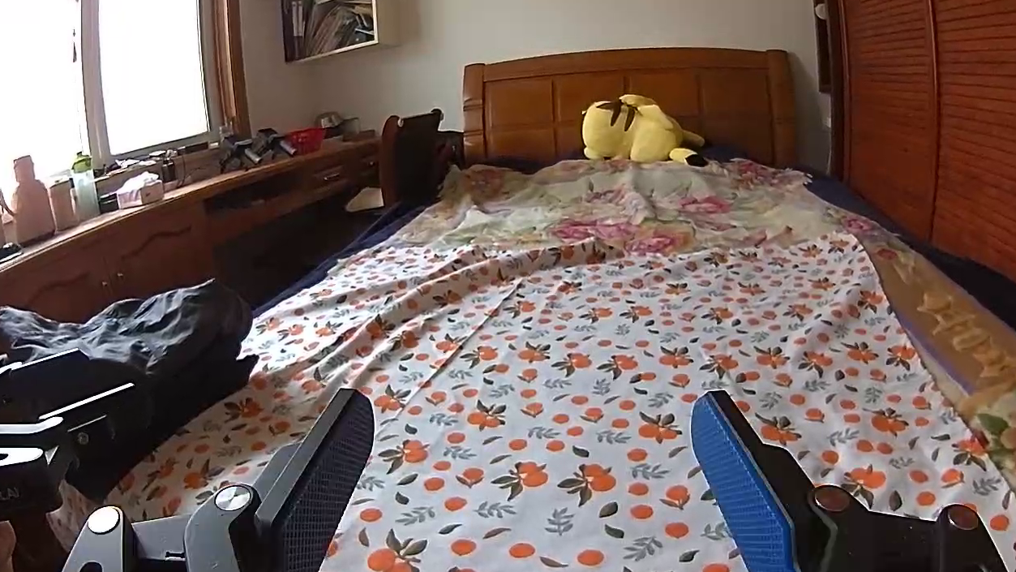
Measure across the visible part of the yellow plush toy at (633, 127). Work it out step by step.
True span ≈ 39.3 cm
Endpoints: (583, 125), (686, 131)
Apparent span = √((686 - 583)² + (131 - 125)²) = 103 px
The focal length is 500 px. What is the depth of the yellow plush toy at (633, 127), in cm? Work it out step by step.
Depth = focal length × true span / apparent span = 500 × 39.3 / 103 = 190.8 cm
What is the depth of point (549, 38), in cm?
206.6
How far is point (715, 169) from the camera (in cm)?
165.7
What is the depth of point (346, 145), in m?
2.090
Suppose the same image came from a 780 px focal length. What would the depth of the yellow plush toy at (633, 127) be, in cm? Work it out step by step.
Depth = focal length × true span / apparent span = 780 × 39.3 / 103 = 297.6 cm
